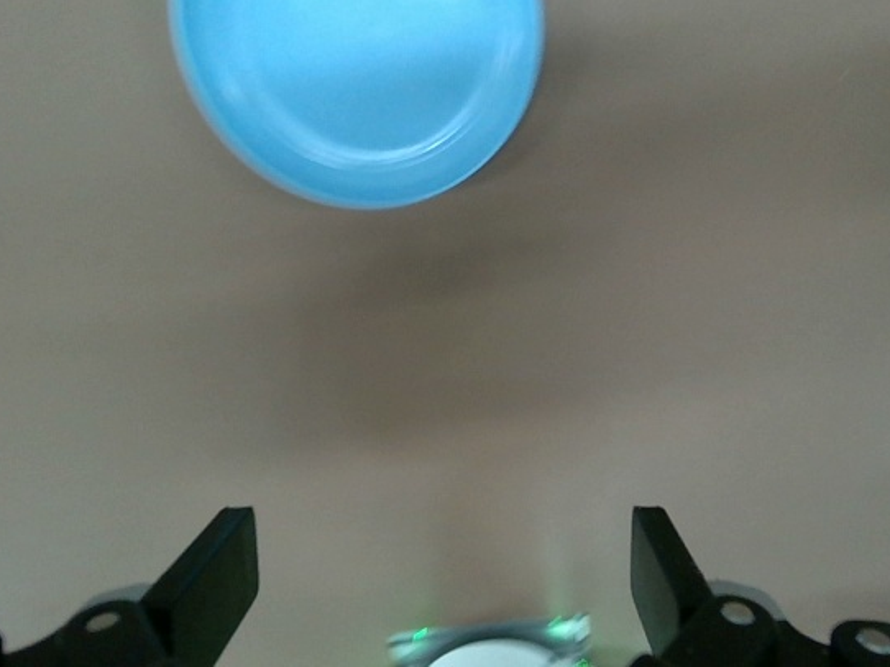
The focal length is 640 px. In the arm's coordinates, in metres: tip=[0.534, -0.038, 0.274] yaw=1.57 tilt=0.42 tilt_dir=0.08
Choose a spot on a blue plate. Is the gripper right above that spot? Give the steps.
Blue plate: pixel (358, 17)
Where the gripper would land: (450, 179)
Error right in the picture ≈ -0.048 m
Error up in the picture ≈ 0.092 m
Picture right, in the arm's axes = (cos(yaw), sin(yaw)) = (cos(1.57), sin(1.57)) = (0.001, 1.000)
Picture up, in the arm's axes = (-sin(yaw), cos(yaw)) = (-1.000, 0.001)
Move = error right · picture right + error up · picture up = -0.048 · (0.001, 1.000) + 0.092 · (-1.000, 0.001) = (-0.092, -0.048) m
New position = tip + move = (0.534, -0.038) + (-0.092, -0.048) = (0.442, -0.086) m
Length of the move = √((-0.092)² + (-0.048)²) = 0.104 m
Lined up (within 0.02 m)? 0.104 ≥ 0.02, so no
